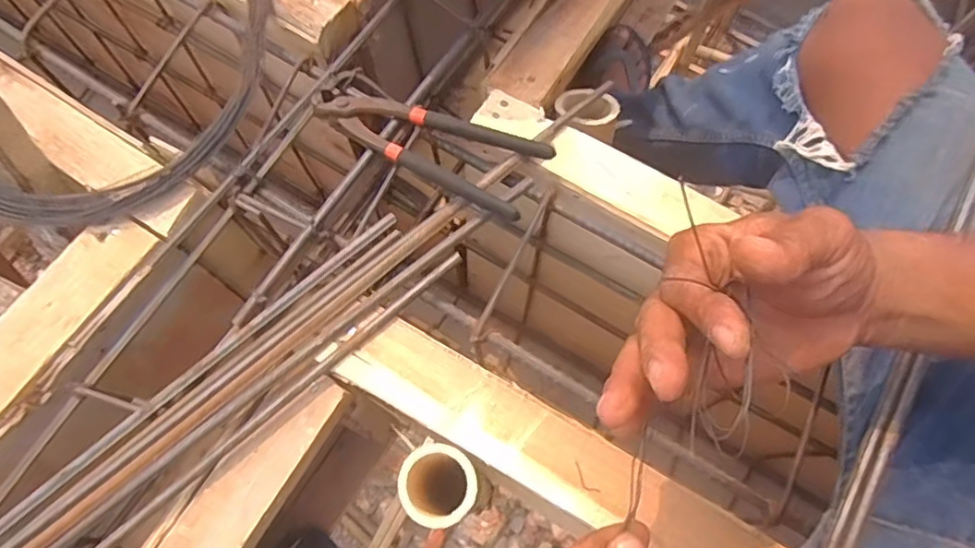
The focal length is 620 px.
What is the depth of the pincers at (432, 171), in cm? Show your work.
Edge pixels: (314, 113), (518, 213)
Actual size ≈ 20.3 cm
Size in pixels = √((518 - 314)² + (213 - 113)²) = 227 px
Distance = focal length · actual size / size in pixels = 620 · 20.3 / 227 = 55.4 cm
